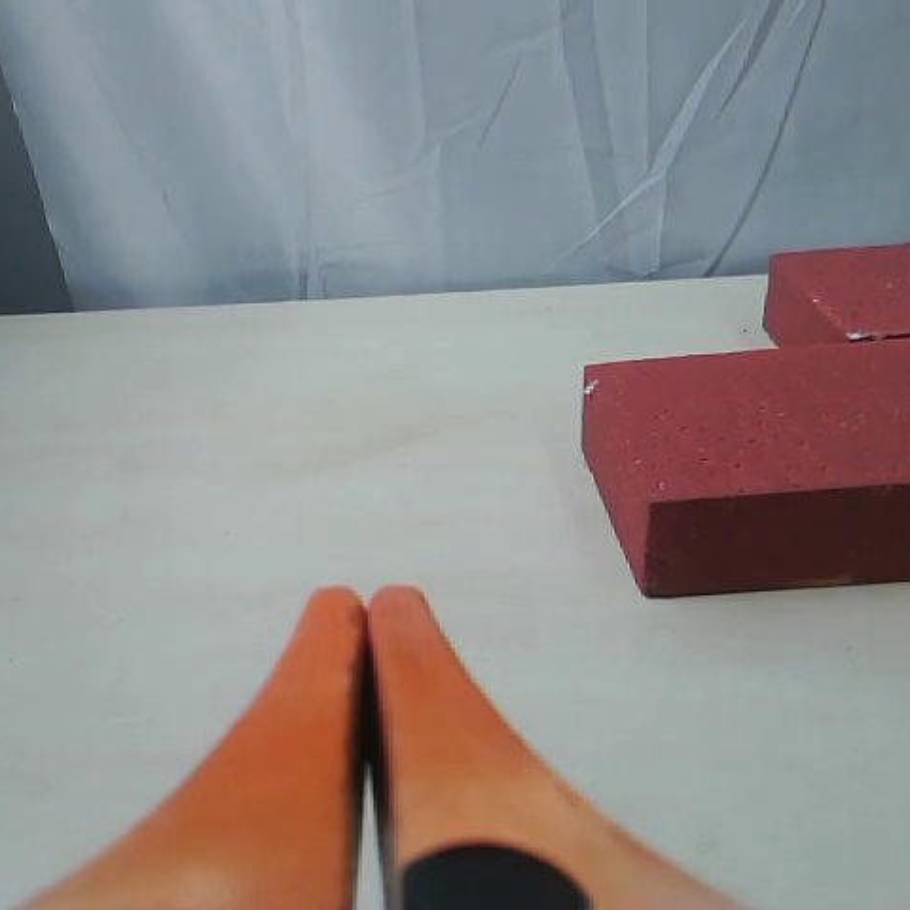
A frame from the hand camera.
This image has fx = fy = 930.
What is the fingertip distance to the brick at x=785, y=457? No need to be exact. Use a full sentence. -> The separation between the fingertips and the brick at x=785, y=457 measures 31 cm.
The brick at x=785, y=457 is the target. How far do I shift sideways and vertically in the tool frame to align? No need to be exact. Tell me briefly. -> Move the gripper 17 cm right and 8 cm down.
